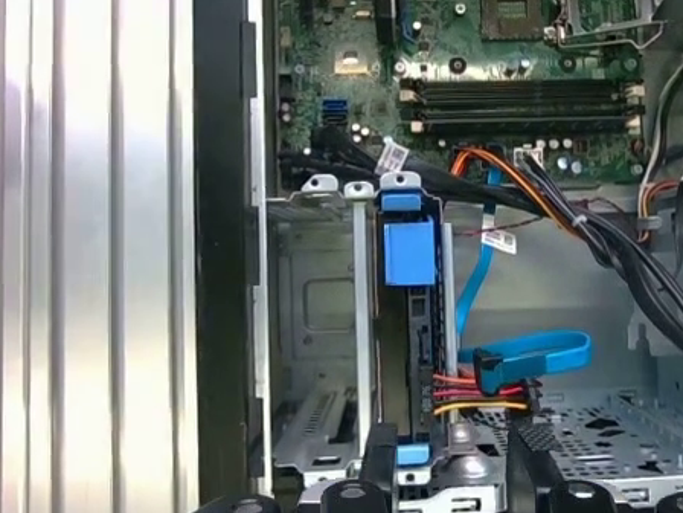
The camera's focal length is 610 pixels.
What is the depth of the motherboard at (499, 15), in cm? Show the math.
Actual size ≈ 24.4 cm
Edges: (278, 15), (648, 15)
Size in the image = 648 - 278 = 370 px
Distance from the camera = focal length × actual size / size in the image = 610 × 24.4 / 370 = 40.2 cm
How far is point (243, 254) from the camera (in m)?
0.238
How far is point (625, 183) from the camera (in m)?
0.414
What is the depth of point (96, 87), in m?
0.414
